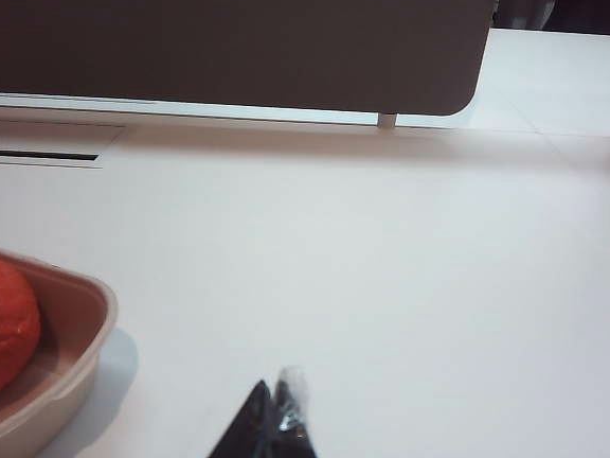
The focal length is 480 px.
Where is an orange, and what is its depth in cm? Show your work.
Position in the image: (7, 314)
Edges: (7, 263), (7, 382)
Span in pixels = 382 - 263 = 119 px
Physical span ~ 6.0 cm
Distance = focal length * physical span / span in pixels = 480 * 6.0 / 119 = 24.2 cm
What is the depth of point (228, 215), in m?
0.424
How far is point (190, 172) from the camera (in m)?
0.492
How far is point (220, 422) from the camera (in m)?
0.252
